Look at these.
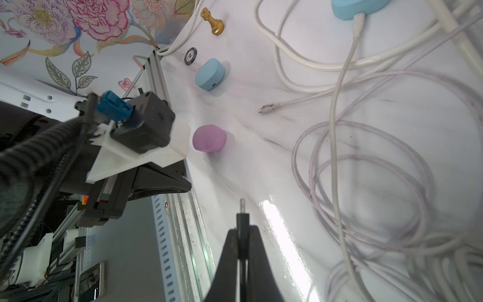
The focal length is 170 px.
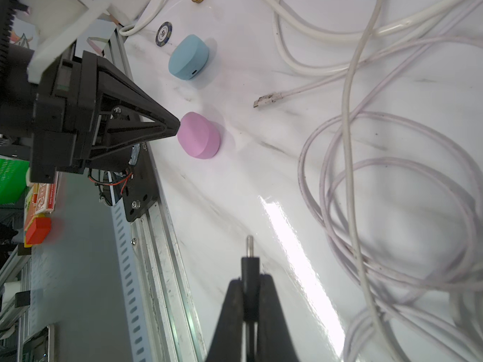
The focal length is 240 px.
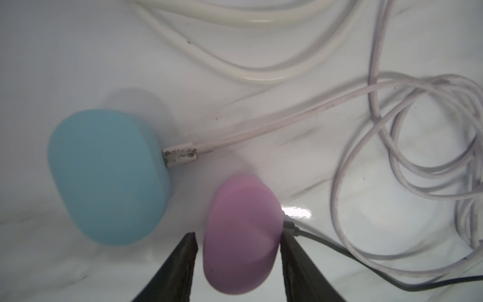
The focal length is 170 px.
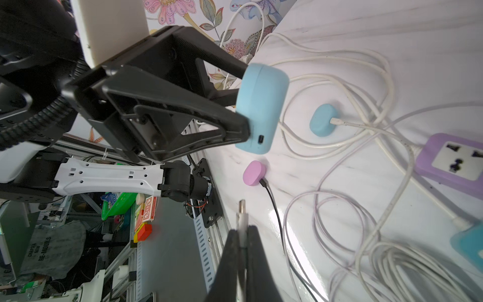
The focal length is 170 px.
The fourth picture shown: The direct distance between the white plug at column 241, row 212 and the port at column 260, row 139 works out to 4cm.
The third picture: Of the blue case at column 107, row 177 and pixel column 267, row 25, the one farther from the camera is pixel column 267, row 25.
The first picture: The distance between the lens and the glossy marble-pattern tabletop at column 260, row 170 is 23cm.
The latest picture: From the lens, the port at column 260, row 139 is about 10cm away.
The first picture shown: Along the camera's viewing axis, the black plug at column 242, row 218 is 9cm out.
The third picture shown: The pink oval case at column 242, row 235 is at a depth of 9cm.
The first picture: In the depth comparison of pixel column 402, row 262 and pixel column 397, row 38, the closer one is pixel column 402, row 262.
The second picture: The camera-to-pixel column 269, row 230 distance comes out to 22cm.
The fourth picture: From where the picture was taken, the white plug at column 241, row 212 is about 9cm away.
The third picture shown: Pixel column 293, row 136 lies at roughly 11cm from the camera.
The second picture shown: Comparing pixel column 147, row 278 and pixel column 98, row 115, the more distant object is pixel column 147, row 278.
